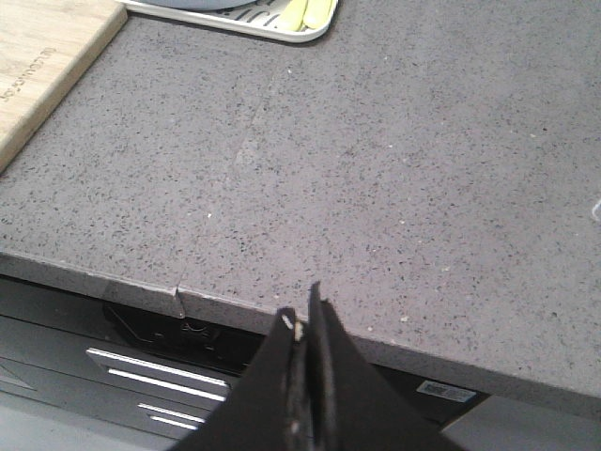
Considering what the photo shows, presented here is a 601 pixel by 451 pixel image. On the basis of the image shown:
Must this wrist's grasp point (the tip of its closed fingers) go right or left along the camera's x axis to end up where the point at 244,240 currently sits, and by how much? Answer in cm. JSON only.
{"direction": "left", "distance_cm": 3.9}

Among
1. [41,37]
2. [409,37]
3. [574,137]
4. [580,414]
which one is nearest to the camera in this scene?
[580,414]

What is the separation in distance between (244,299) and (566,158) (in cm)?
27.6

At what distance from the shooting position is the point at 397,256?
308 millimetres

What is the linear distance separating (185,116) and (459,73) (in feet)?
0.819

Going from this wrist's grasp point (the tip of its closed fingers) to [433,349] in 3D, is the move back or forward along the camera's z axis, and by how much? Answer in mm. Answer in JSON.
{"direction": "forward", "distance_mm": 156}

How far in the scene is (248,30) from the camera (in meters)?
0.437

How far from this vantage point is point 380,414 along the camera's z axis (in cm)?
6.9

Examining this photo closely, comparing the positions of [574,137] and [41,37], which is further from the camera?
[41,37]

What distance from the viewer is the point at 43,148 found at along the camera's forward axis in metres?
0.354

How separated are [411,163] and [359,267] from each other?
10.5 cm

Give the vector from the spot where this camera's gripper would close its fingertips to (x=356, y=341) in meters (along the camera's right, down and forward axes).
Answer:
(0.033, 0.045, 0.165)

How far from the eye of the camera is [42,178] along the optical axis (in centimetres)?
33.8

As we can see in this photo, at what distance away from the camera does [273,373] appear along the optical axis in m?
0.082

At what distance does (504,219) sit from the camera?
330mm

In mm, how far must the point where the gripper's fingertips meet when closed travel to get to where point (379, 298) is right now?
181

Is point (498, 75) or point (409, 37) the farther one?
point (409, 37)

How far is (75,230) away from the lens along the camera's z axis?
313mm

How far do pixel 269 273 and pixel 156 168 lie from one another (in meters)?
0.123

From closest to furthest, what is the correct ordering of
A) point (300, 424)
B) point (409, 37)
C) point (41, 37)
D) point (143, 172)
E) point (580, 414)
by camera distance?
point (300, 424), point (580, 414), point (143, 172), point (41, 37), point (409, 37)

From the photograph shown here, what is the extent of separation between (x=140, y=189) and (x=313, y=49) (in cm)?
21.5

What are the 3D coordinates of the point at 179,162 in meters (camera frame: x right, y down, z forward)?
(-0.089, -0.040, 0.350)

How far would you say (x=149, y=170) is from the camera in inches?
13.56

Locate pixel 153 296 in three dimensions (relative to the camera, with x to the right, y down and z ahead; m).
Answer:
(-0.092, 0.052, 0.296)

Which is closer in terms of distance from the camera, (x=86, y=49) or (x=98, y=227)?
(x=98, y=227)

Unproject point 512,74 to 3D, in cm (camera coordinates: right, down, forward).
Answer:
(19.7, -12.9, 42.9)

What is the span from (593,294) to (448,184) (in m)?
0.117
